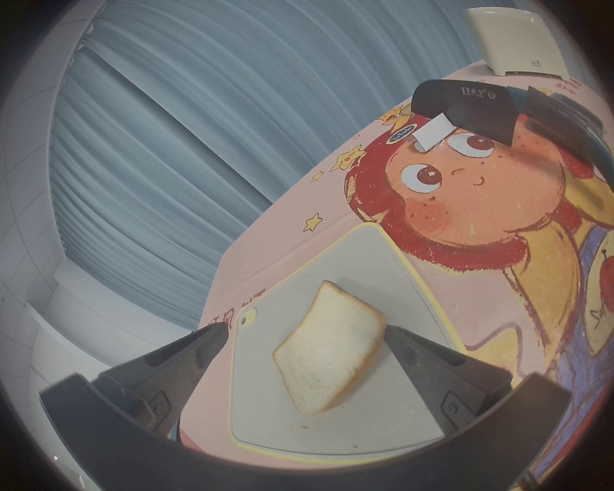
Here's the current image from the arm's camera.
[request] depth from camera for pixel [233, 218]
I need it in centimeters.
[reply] 103.8 cm.
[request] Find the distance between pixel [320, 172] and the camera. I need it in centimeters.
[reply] 36.5 cm.
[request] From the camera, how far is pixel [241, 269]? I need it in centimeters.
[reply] 36.9 cm.
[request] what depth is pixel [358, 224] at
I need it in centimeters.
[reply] 18.8 cm.
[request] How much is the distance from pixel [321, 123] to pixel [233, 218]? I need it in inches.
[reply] 30.4 in.
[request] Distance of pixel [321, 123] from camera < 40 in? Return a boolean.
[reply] True
